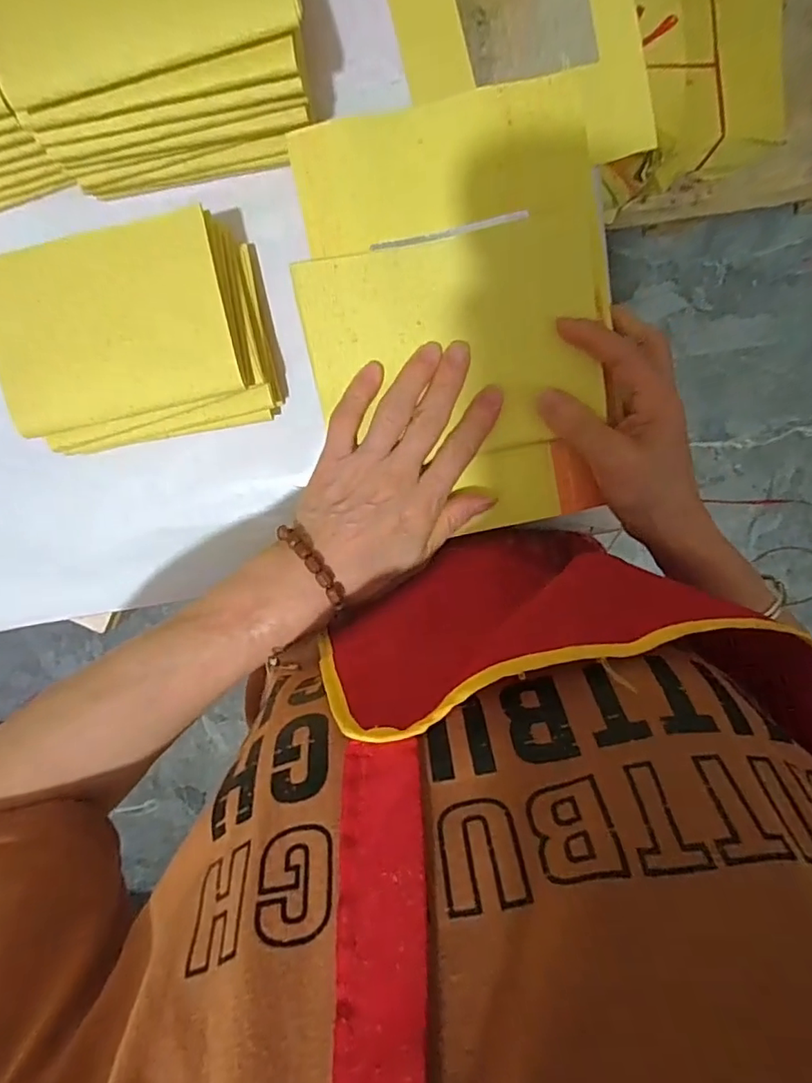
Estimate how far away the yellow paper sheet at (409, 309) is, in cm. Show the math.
Opposite edges: (312, 372), (603, 372)
Physical span: about 16.4 cm
Span in pixels = 603 - 312 = 291 px
Focal length: about 550 px
Distance from the camera = focal length * physical span / span in pixels = 550 * 16.4 / 291 = 31.0 cm
